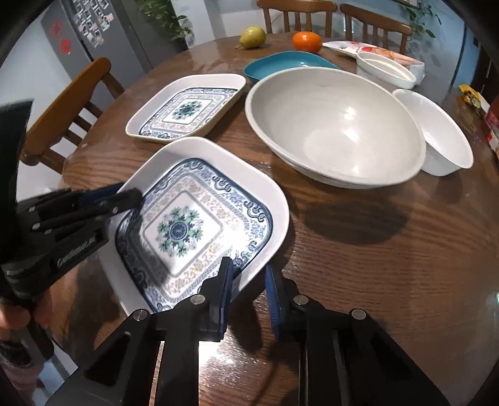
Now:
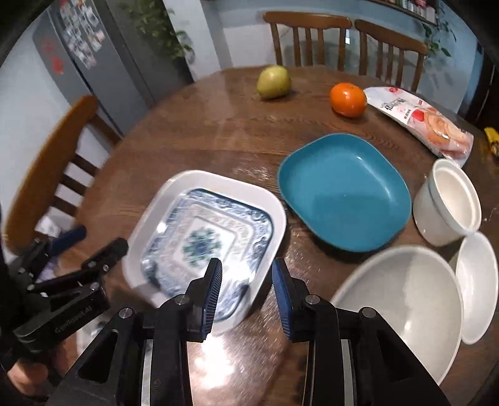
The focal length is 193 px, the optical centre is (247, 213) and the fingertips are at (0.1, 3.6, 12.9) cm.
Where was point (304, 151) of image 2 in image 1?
[265, 61]
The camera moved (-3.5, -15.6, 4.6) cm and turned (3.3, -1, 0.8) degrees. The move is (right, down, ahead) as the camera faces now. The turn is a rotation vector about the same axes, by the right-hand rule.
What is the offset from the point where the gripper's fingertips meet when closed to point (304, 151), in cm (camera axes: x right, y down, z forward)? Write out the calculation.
In image 1: (265, 61)
Lens distortion: too large to triangulate
Depth ≈ 19.7 cm
Right of the camera ≈ 6.2 cm
Down from the camera ≈ -6.8 cm
From the fingertips = (right, down, depth) − fingertips = (6.2, -6.8, 19.7) − (0.1, 3.6, 12.9) = (6.1, -10.4, 6.8) cm
If I closed now, would that point be between the fingertips? no
